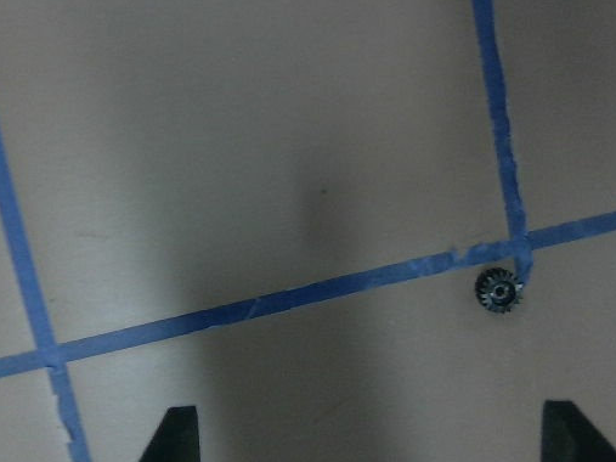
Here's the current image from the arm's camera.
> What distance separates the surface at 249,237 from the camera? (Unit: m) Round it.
0.28
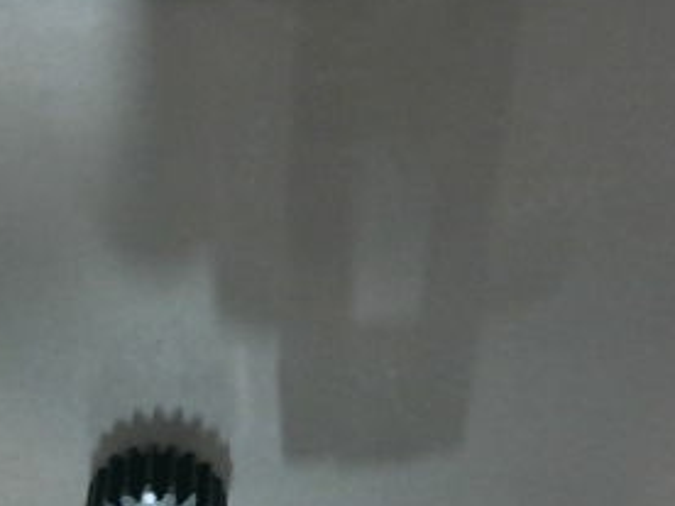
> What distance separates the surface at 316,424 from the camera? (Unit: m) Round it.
0.17
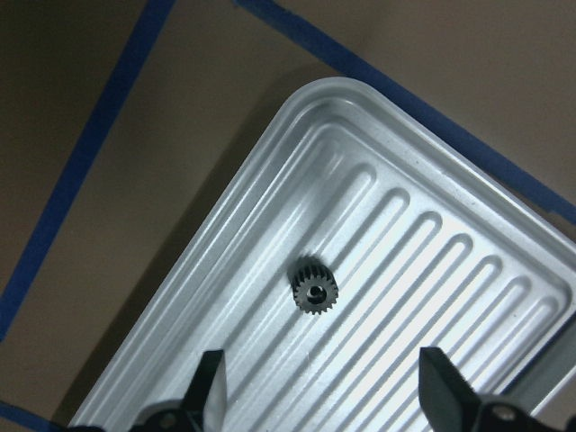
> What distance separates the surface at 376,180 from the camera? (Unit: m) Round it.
0.20
